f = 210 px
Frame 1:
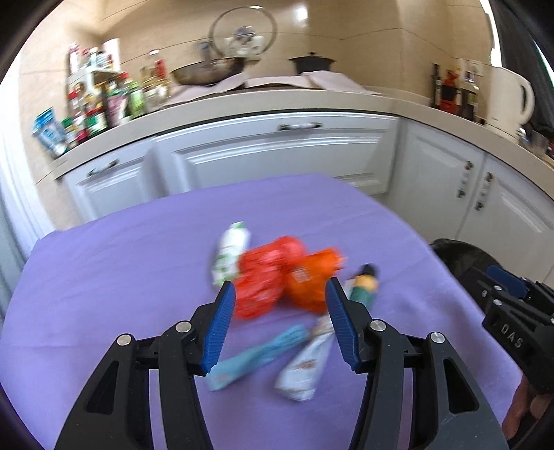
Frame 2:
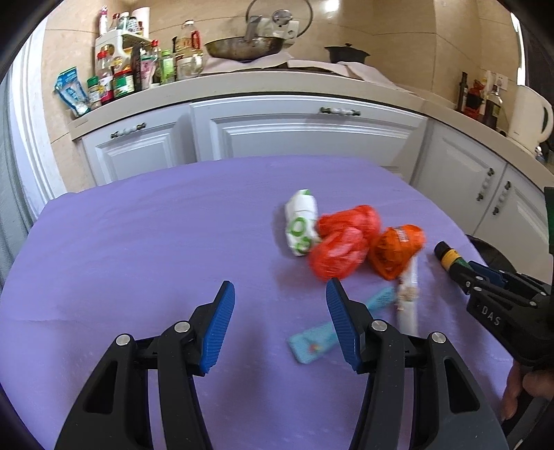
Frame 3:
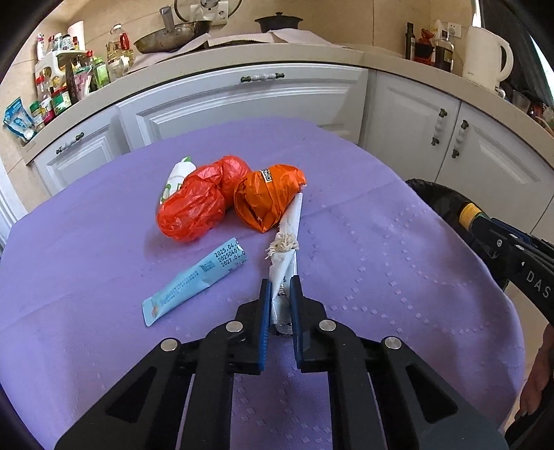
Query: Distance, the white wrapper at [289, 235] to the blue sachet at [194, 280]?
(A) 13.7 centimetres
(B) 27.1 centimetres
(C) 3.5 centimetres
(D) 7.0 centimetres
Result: D
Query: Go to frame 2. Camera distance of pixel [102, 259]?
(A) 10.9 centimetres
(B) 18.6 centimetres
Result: B
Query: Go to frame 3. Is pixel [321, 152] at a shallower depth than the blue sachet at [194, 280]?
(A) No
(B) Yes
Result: A
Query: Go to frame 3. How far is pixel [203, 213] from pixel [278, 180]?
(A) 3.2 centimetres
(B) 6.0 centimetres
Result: B
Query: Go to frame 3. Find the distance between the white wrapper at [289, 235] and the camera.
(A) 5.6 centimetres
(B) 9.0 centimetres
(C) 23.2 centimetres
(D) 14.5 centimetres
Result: D
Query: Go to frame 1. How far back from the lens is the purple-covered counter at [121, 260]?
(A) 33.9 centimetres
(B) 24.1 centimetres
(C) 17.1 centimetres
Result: B
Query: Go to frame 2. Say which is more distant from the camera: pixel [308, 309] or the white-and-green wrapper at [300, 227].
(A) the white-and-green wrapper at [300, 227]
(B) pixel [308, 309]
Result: A
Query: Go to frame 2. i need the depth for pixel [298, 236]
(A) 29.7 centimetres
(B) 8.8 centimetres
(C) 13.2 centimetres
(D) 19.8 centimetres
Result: D
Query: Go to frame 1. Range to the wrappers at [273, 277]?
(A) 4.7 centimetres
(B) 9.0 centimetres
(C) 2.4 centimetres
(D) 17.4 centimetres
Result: D
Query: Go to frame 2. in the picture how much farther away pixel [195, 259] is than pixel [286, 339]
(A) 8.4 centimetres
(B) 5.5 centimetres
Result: B
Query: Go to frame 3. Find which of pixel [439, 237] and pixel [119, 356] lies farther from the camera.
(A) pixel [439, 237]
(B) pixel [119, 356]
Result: A
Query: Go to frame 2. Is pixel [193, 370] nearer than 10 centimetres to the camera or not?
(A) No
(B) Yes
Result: B
